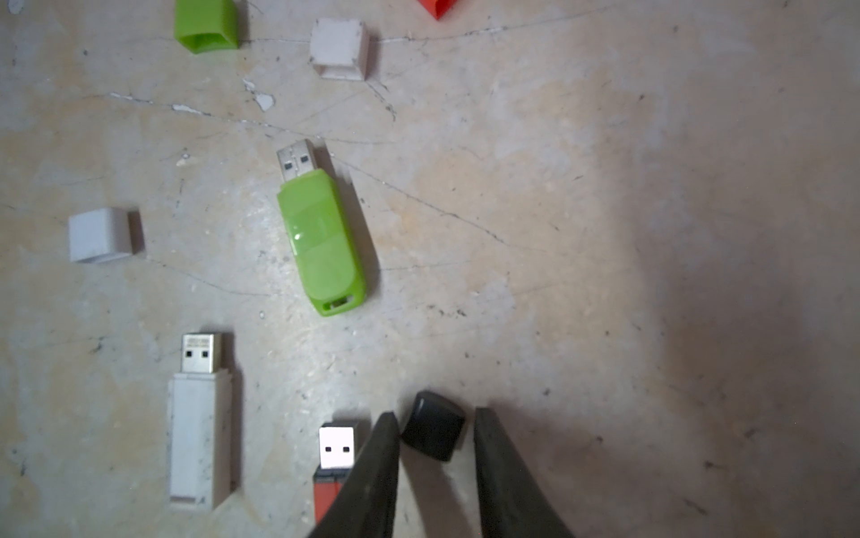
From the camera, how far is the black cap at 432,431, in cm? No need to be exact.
10 centimetres
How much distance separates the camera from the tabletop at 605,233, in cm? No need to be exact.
10 centimetres
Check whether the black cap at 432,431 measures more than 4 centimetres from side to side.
no
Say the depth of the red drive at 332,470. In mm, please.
97 millimetres
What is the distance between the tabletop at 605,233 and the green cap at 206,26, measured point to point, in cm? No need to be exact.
15 centimetres
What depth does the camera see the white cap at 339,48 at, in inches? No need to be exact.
4 inches
